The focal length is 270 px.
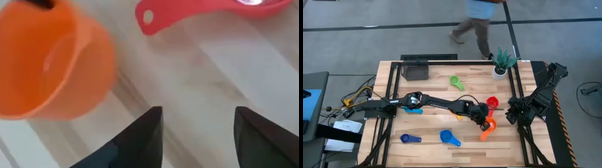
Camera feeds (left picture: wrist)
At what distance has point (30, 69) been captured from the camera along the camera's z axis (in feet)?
0.74

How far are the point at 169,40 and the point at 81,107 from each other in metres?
0.10

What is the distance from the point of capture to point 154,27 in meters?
0.21

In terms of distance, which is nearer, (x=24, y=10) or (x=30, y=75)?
(x=24, y=10)

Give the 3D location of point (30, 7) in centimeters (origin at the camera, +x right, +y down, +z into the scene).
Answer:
(-8.3, -5.4, 19.6)

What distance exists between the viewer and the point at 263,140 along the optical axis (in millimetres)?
74

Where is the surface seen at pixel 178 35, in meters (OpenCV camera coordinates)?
(0.026, -0.044, 0.239)

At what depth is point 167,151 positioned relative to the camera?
24.2 cm

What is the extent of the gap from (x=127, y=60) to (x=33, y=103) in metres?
0.09

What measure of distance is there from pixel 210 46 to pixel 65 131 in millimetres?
161

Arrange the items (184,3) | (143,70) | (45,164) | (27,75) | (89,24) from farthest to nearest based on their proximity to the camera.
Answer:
(45,164) > (143,70) > (27,75) > (184,3) > (89,24)

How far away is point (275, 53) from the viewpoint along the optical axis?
0.21 m

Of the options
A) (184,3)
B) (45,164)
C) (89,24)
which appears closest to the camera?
(89,24)

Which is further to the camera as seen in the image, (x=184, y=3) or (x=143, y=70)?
(x=143, y=70)

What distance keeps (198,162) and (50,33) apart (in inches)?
6.35

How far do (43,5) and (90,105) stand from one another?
0.244 ft

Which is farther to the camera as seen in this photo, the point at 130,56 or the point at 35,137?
the point at 35,137

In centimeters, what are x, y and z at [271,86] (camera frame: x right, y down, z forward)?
(9.9, 0.2, 21.4)

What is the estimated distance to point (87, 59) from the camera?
0.548 feet

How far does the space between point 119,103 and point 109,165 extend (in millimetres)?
194

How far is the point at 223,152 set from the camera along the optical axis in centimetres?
22.6

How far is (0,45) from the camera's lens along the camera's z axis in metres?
0.20

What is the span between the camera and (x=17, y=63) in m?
0.22
